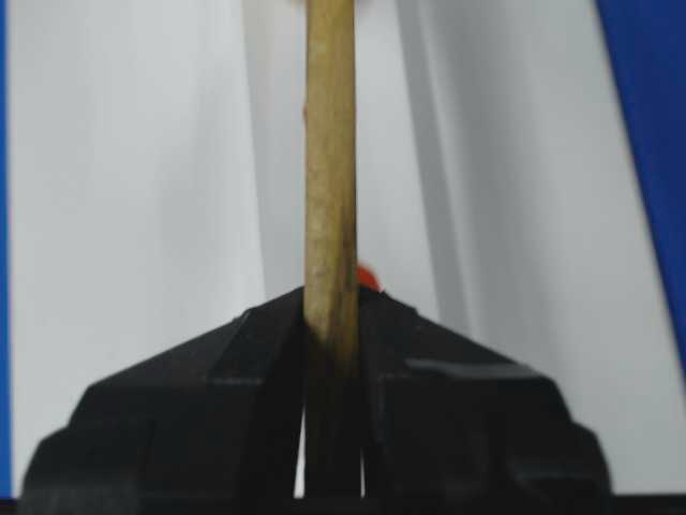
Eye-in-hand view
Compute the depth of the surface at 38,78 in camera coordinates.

10.0 inches

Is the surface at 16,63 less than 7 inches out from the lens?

No

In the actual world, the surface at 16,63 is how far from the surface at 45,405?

4.9 inches

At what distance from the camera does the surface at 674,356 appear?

9.7 inches

